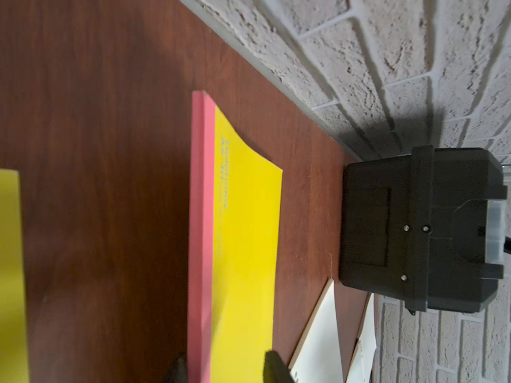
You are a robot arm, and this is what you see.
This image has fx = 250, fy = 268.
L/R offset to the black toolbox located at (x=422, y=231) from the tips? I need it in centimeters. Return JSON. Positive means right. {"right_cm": 25.2}
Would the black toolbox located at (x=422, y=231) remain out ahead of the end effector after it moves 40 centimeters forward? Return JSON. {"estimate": false}
